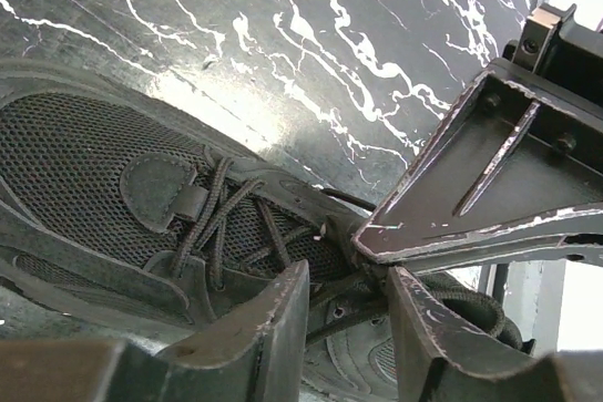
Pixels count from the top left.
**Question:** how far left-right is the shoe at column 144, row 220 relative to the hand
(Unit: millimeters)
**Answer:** Left 69 millimeters.

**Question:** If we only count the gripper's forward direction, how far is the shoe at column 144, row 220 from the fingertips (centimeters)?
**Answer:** 1.1 centimeters.

